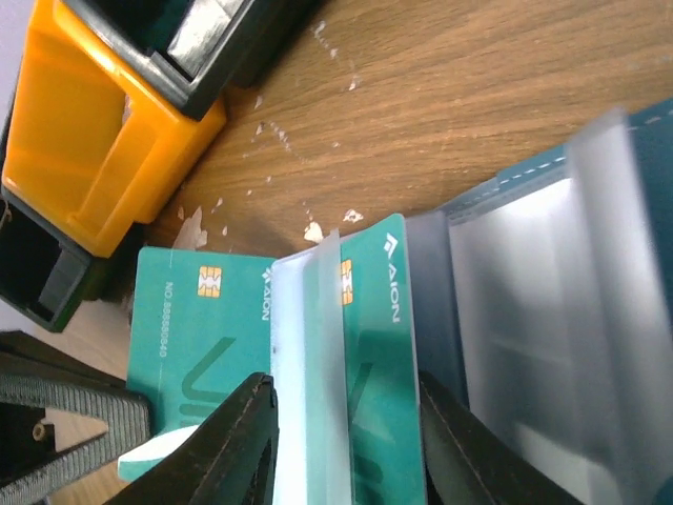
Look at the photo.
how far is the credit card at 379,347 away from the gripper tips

0.7 inches

